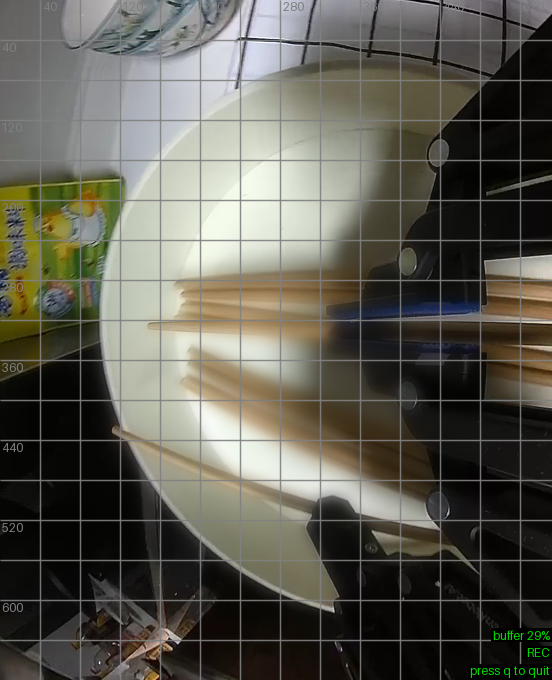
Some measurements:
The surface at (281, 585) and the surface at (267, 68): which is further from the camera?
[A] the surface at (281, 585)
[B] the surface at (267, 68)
[A] the surface at (281, 585)
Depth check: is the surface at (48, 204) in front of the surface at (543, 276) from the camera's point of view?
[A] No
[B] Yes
[A] No
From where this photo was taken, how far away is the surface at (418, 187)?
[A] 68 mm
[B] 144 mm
[B] 144 mm
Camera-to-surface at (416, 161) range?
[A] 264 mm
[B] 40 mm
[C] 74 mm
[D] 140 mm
[D] 140 mm
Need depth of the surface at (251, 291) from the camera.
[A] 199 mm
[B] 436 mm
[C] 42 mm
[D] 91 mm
[A] 199 mm
